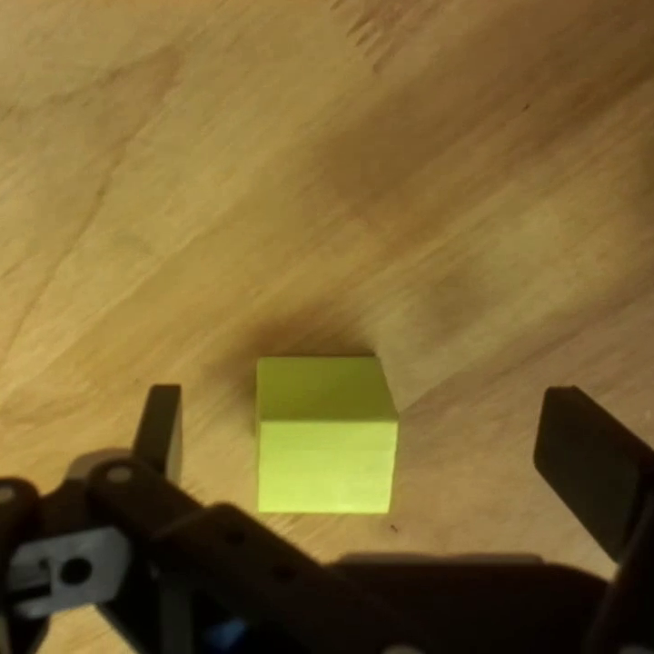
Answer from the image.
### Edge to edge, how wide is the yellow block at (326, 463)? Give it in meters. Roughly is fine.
Best guess: 0.03 m.

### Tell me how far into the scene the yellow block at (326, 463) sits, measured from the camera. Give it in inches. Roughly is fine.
It's about 7 in away.

